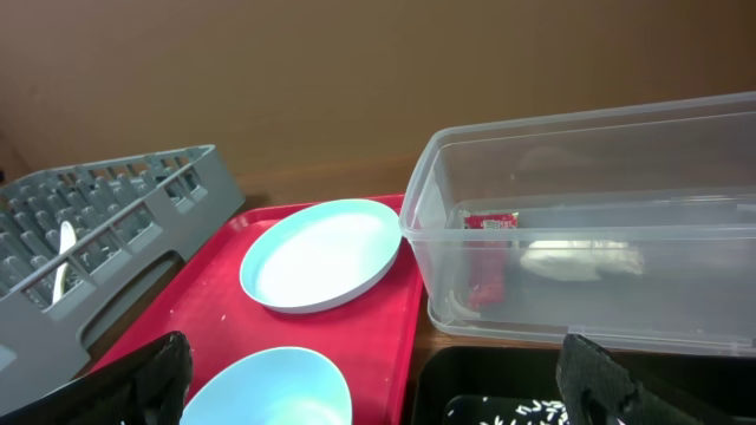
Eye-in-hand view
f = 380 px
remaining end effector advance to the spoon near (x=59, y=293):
23 cm
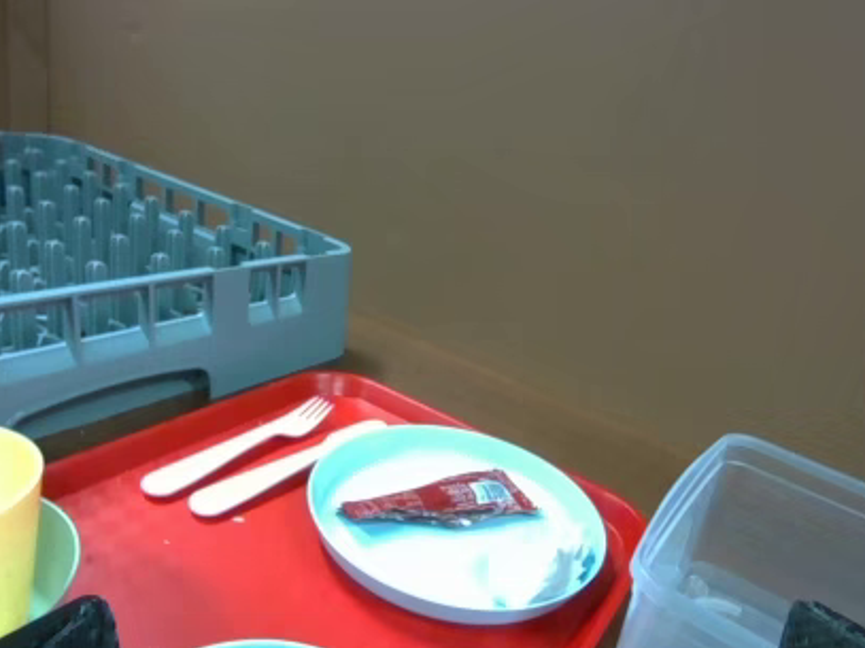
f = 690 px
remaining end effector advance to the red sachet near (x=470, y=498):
30 cm
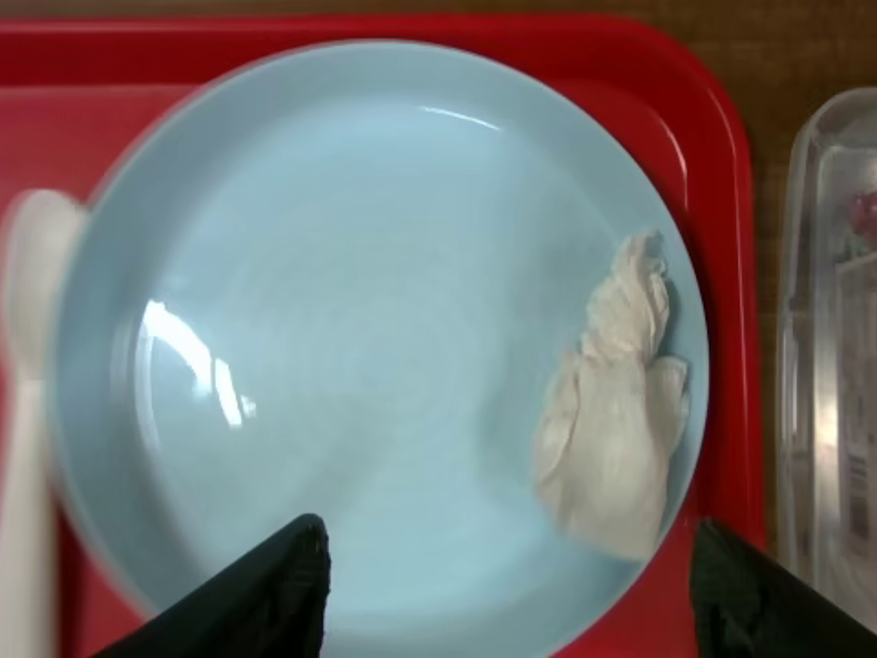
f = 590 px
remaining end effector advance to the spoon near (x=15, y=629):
5 cm
